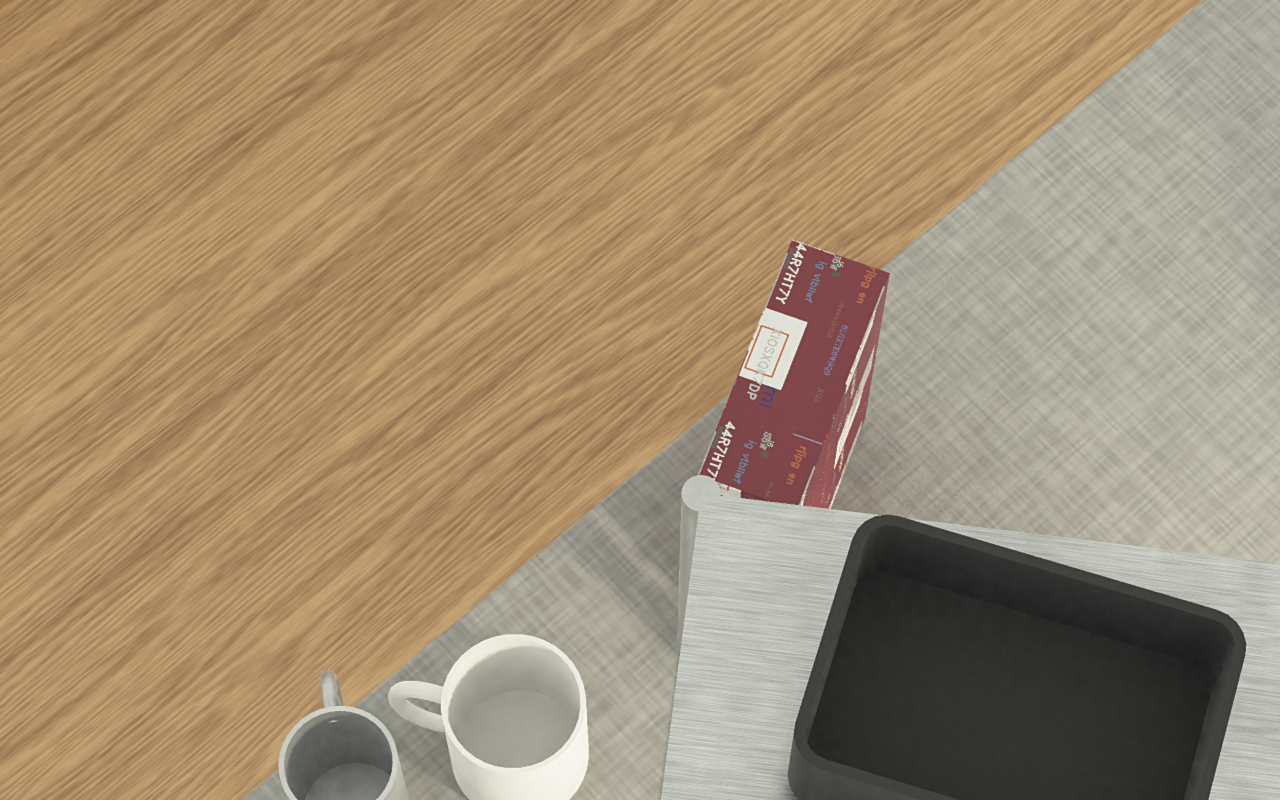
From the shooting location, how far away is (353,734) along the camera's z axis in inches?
73.96

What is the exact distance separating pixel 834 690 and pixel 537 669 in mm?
285

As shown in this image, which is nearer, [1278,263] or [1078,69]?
[1278,263]

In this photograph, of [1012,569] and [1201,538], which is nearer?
[1012,569]

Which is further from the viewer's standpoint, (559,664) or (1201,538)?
(1201,538)

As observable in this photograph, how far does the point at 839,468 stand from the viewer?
196.0 centimetres

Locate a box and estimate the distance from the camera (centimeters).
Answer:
(802, 383), 179.6 centimeters

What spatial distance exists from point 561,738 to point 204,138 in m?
1.22

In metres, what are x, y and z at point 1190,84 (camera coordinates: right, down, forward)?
(0.366, -0.210, 2.117)

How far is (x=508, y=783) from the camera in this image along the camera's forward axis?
1.85 m

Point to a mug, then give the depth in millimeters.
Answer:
[508, 719], 1946 millimeters

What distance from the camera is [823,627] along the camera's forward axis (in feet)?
5.55

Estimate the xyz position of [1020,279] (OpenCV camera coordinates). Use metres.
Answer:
(0.247, -0.078, 2.063)

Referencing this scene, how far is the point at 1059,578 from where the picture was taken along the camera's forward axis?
163.0cm

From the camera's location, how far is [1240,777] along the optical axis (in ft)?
5.45

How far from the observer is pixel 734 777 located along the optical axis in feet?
5.45

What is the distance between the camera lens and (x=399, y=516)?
2.87 meters

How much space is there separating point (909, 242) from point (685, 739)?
1362mm

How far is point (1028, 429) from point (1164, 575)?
13.03 inches
